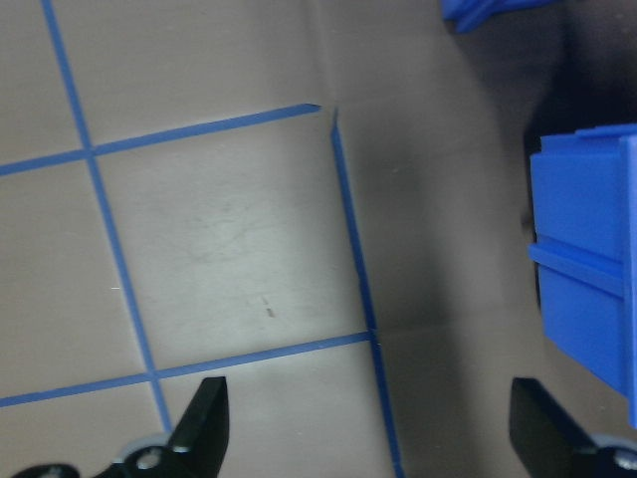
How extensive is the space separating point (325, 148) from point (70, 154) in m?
0.245

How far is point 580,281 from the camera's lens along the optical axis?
0.329m

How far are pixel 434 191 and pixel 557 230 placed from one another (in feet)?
0.364

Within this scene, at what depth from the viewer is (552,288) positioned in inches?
14.62

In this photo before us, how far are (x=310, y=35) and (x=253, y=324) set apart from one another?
27.5 cm

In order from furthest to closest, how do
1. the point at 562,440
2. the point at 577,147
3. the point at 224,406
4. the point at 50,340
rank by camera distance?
the point at 50,340
the point at 577,147
the point at 224,406
the point at 562,440

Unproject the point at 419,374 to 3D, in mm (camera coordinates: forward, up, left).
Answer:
(451, -133, -95)

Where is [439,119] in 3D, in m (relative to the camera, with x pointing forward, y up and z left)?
(0.414, 0.107, -0.105)

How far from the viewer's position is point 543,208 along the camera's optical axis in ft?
1.209

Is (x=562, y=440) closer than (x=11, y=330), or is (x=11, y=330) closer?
(x=562, y=440)

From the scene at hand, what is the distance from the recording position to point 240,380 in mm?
465

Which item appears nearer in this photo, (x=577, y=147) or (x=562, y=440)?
(x=562, y=440)

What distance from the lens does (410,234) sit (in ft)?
1.413

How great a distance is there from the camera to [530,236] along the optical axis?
42.4 cm

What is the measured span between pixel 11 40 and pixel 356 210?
0.359 metres

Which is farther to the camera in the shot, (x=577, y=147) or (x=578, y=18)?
(x=578, y=18)

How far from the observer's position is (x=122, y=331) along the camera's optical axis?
465 mm

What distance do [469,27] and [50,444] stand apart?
586 millimetres

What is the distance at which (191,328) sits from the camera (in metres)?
0.460

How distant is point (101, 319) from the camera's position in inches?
18.29

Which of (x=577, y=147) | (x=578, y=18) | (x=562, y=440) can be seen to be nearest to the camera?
(x=562, y=440)

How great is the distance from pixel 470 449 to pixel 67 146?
0.492 m

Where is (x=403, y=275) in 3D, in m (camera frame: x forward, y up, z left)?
(0.437, -0.034, -0.077)
